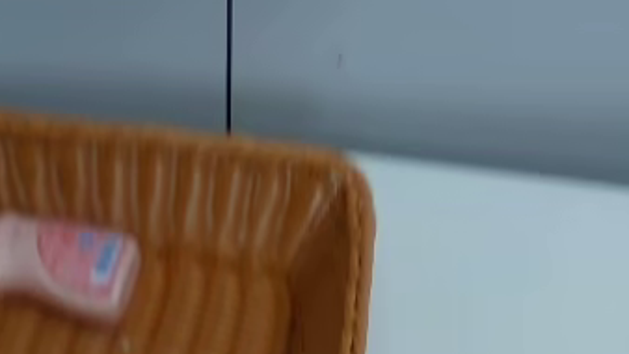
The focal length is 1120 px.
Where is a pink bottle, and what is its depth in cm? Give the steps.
Position in the image: (77, 269)
Endpoints: (35, 296), (52, 220)
Size in pixels = sqrt((52 - 35)**2 + (296 - 220)**2) = 78 px
Actual size ~ 4.7 cm
Distance = focal length * actual size / size in pixels = 1120 * 4.7 / 78 = 67.5 cm
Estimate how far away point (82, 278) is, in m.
0.653
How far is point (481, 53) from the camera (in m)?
0.706
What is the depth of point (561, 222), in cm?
73.5
